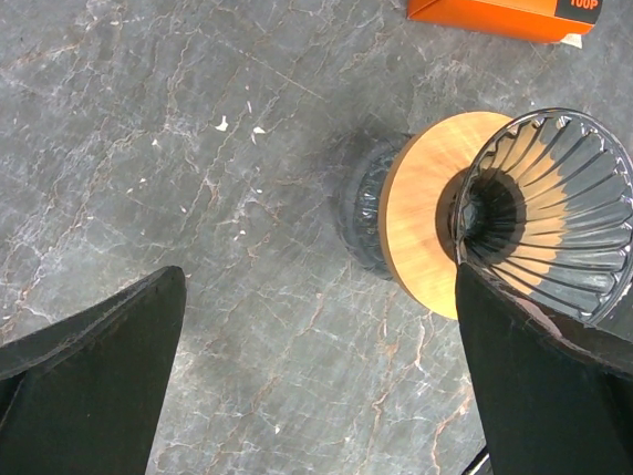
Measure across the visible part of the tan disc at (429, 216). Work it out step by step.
Real size ≈ 10.2 cm
Edge pixels: (408, 294), (457, 115)
Size in pixels = sqrt((457 - 408)^2 + (294 - 115)^2) = 186 px
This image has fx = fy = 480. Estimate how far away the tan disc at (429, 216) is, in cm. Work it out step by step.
Depth = focal length * real size / size in pixels = 480 * 10.2 / 186 = 26.3 cm
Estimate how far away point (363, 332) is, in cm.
37.4
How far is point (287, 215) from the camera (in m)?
0.348
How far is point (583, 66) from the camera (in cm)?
41.8
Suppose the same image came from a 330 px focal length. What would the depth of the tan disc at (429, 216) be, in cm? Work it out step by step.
Depth = focal length * real size / size in pixels = 330 * 10.2 / 186 = 18.1 cm
